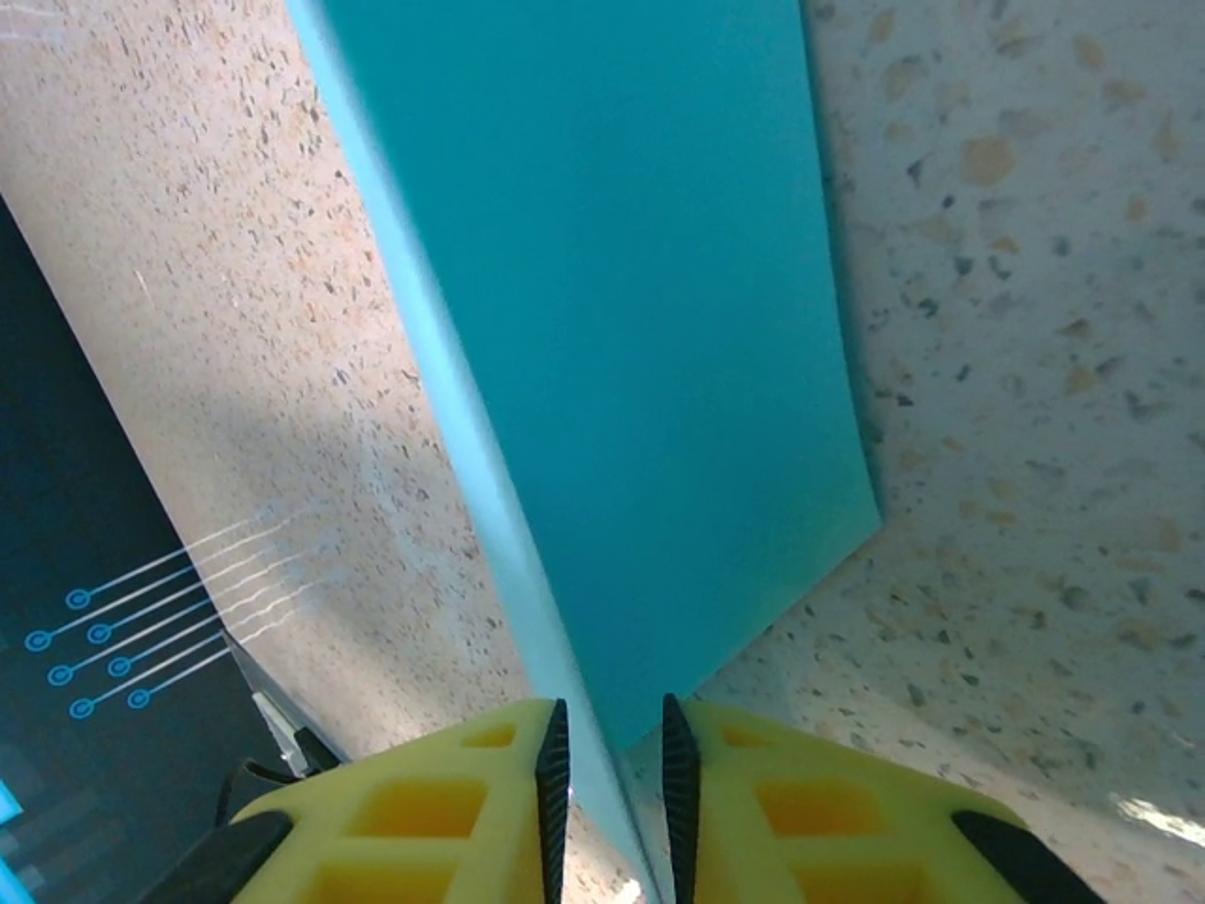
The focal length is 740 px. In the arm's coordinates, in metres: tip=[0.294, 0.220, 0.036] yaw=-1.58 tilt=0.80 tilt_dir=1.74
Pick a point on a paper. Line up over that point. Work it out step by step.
Paper: pixel (622, 339)
Going straight down, the gripper lands at: (754, 616)
Gap right in the picture ≈ -0.002 m
Gap up in the picture ≈ 0.051 m
Picture right, in the arm's axes = (cos(yaw), sin(yaw)) = (cos(-1.58), sin(-1.58)) = (-0.009, -1.000)
Picture up, in the arm's axes = (-sin(yaw), cos(yaw)) = (1.000, -0.009)
Move = gap right * picture right + gap up * picture up = -0.002 * (-0.009, -1.000) + 0.051 * (1.000, -0.009) = (0.051, 0.002) m
Goal = tip + move = (0.294, 0.220) + (0.051, 0.002) = (0.345, 0.222) m
Length of the move = sqrt(0.051^2 + 0.002^2) = 0.051 m
Lined up before moving (within 0.02 m)? 0.051 >= 0.02, so no
